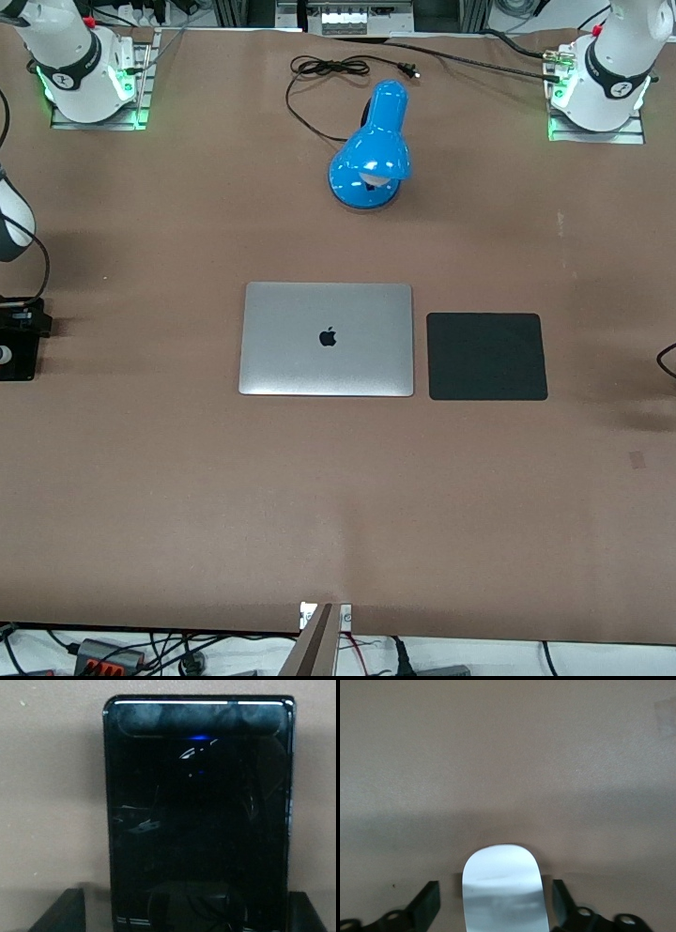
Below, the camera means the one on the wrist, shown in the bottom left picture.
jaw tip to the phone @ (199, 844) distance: 5.1 cm
